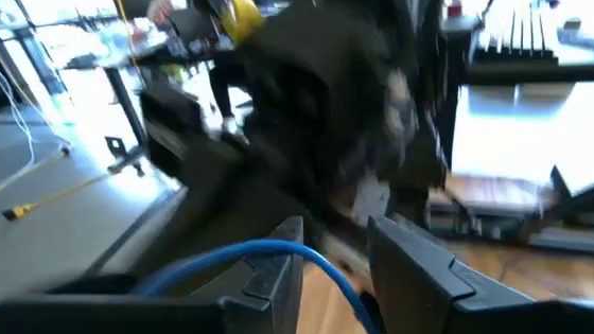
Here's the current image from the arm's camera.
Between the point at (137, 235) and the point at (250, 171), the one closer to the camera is the point at (250, 171).
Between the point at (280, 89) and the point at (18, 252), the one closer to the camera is the point at (280, 89).
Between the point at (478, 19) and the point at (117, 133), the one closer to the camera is the point at (478, 19).
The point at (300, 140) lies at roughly 6.7 in from the camera.
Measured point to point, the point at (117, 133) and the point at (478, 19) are 125.8 in apart.
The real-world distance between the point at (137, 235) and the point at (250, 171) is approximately 81.1 in.
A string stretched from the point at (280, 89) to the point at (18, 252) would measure 97.5 in.
